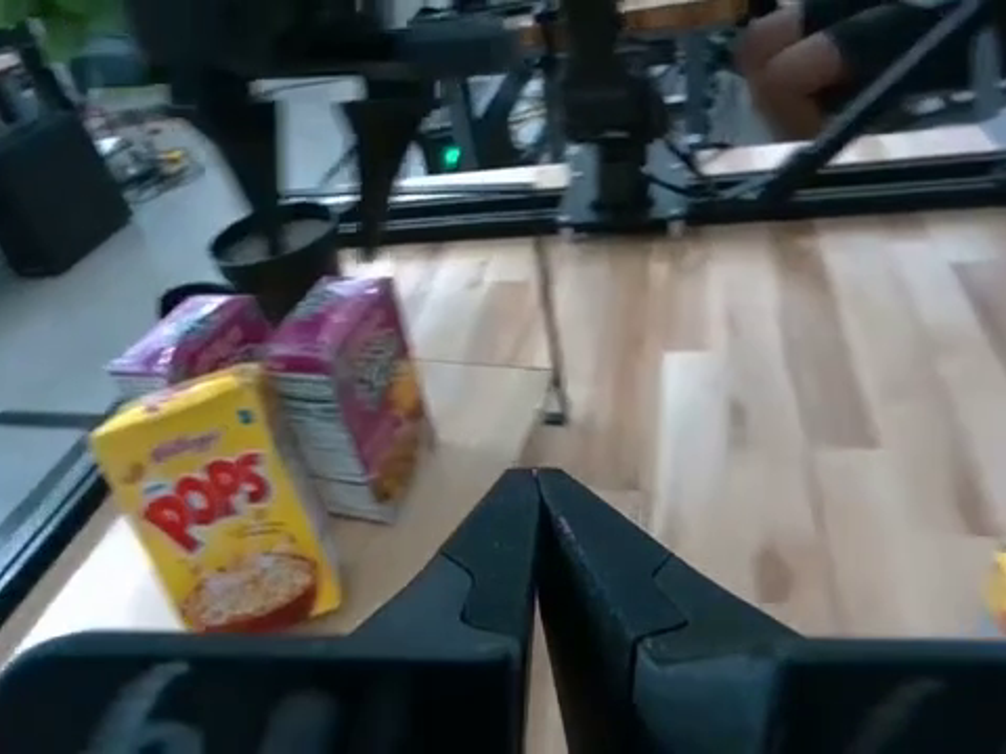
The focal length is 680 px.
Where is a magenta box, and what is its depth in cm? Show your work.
Position in the image: (210, 336)
Edges: (108, 365), (263, 315)
Apparent size = sqrt((263 - 108)**2 + (365 - 315)**2) = 163 px
Real size ~ 8.2 cm
Distance = focal length * real size / apparent size = 680 * 8.2 / 163 = 34.2 cm
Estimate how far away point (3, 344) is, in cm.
274.6
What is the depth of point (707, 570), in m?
0.38
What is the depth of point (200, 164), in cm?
397.4
